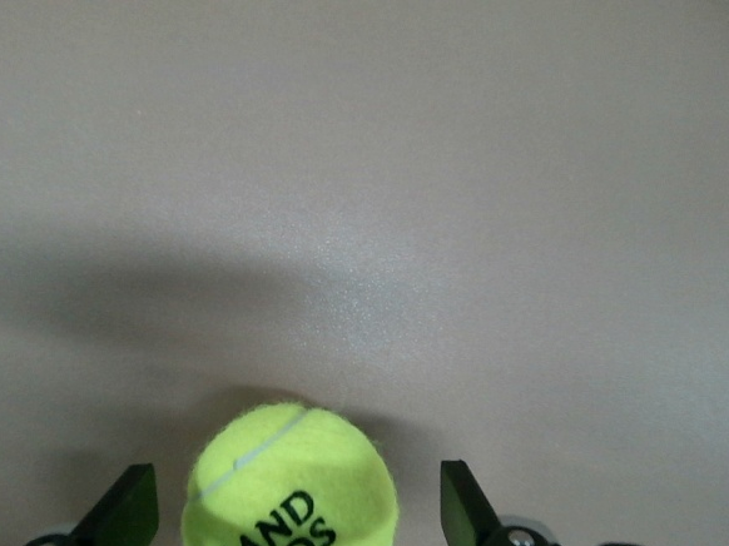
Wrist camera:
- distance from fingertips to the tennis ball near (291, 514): 3.7 cm.
